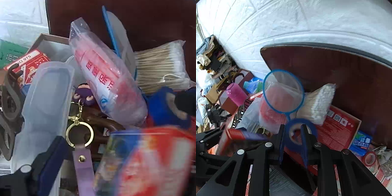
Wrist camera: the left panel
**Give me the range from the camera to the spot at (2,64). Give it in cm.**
About 26.7 cm.

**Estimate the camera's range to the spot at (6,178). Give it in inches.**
Its depth is about 2.7 in.

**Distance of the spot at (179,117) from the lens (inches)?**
About 5.5 in from the camera.

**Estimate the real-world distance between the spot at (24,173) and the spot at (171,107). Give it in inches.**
Looks like 5.5 in.

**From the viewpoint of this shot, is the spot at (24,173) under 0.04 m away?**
no

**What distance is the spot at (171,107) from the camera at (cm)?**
Depth: 14.1 cm.

